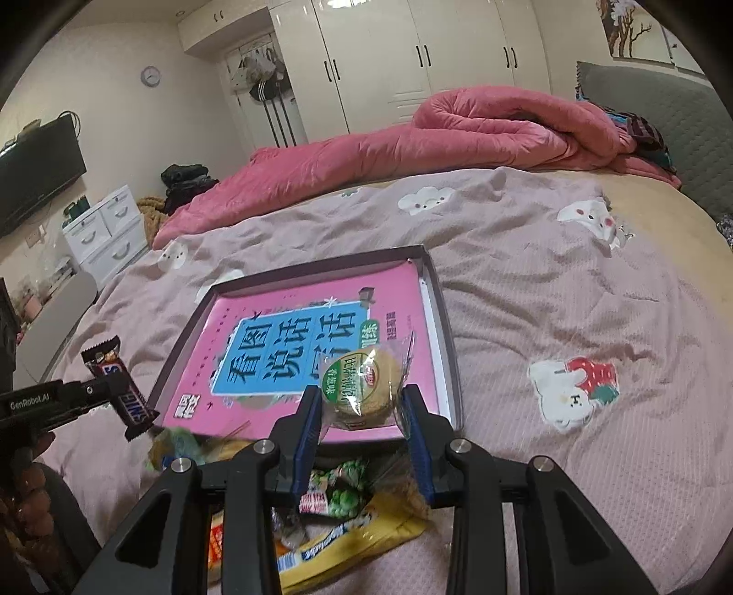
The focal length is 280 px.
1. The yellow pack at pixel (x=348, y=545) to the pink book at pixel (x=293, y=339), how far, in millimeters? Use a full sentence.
The distance separating the yellow pack at pixel (x=348, y=545) and the pink book at pixel (x=293, y=339) is roughly 209 millimeters.
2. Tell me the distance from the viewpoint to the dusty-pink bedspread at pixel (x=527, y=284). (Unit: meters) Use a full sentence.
Measured from the camera, the dusty-pink bedspread at pixel (x=527, y=284) is 0.253 meters away.
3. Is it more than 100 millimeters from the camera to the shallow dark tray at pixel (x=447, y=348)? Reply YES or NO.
YES.
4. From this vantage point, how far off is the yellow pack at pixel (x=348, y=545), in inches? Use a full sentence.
The range from the camera to the yellow pack at pixel (x=348, y=545) is 4.9 inches.
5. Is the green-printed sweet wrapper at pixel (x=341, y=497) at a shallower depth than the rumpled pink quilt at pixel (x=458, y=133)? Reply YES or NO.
YES.
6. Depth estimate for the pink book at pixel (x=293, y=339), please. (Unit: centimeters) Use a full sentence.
From the lens, the pink book at pixel (x=293, y=339) is about 29.0 centimeters away.
